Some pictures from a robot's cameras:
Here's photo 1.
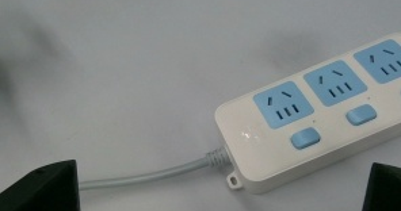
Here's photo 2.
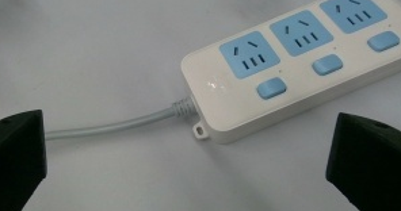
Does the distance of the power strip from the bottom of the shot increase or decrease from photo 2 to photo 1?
Decrease

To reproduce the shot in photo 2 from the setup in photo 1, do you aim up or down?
Down

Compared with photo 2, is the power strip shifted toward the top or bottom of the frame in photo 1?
Bottom

